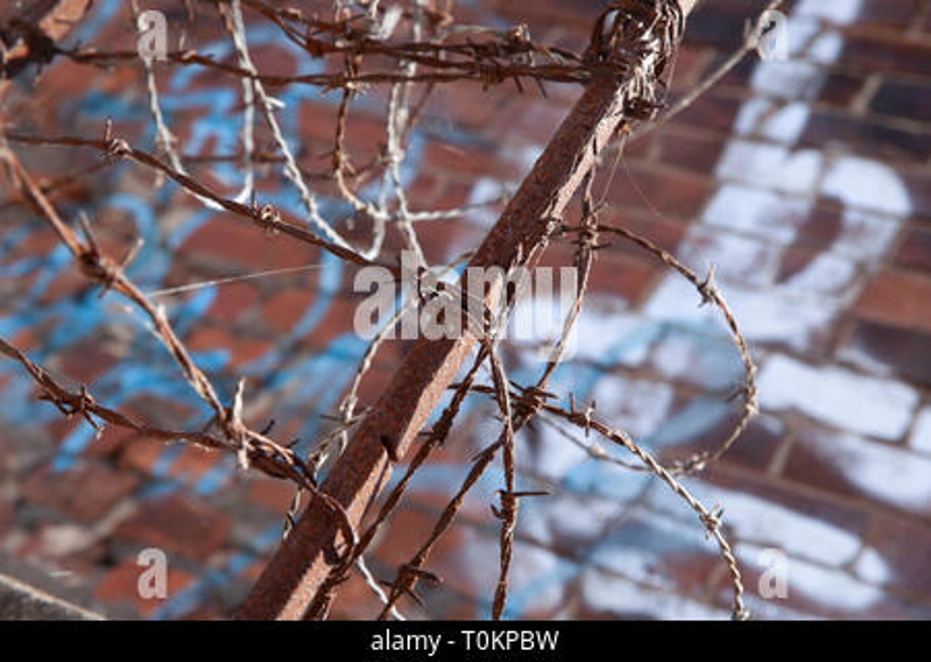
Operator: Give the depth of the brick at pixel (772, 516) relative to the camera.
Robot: 173 cm
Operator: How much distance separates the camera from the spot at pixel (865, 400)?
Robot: 181 cm
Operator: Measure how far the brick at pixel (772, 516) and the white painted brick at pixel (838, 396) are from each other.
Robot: 18 cm
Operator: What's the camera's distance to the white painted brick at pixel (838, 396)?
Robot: 182 cm
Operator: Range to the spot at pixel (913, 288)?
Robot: 190 cm
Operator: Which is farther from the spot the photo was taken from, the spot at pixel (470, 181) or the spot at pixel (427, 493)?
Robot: The spot at pixel (470, 181)
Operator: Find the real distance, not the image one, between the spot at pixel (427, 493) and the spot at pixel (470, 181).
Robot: 53 cm
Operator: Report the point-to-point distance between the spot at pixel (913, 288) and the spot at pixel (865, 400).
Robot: 18 cm
